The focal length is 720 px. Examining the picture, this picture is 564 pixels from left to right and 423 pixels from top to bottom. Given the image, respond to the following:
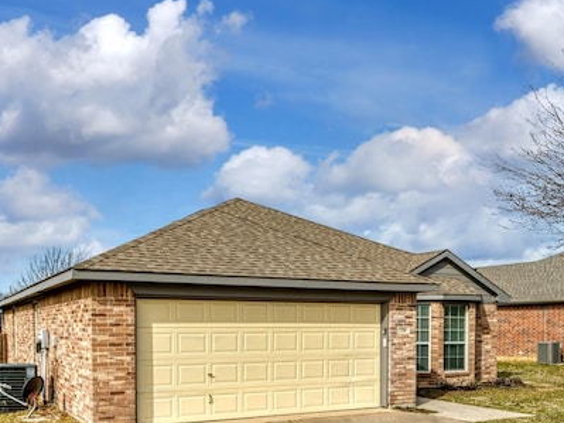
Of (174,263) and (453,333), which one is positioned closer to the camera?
(174,263)

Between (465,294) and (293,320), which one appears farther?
(465,294)

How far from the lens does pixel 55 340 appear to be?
48.7ft

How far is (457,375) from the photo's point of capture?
19.1m

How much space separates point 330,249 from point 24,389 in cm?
667

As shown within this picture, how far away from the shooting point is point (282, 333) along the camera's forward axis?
13.3m

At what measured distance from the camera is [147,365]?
12.1m

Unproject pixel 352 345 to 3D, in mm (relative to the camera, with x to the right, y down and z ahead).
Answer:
(1392, 2644, 14057)

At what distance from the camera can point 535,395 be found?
17.1 m

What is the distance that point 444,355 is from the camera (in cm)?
1908

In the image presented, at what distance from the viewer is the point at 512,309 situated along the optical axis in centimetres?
3163

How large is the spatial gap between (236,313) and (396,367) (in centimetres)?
367

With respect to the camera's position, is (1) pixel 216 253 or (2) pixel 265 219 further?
(2) pixel 265 219

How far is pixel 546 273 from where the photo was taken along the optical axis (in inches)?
1270

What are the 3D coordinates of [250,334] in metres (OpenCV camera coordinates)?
(-0.56, 2.23, 13.04)

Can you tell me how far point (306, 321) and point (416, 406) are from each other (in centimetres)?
317

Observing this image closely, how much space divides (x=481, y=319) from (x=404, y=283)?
6932 millimetres

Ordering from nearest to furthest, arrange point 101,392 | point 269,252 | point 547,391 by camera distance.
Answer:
point 101,392
point 269,252
point 547,391

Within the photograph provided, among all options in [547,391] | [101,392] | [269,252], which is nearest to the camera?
[101,392]

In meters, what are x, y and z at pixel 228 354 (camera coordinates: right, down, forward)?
(-0.95, 2.53, 12.77)

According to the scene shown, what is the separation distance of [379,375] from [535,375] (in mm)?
10681

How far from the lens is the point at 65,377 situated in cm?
1384

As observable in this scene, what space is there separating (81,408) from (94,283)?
2383 mm
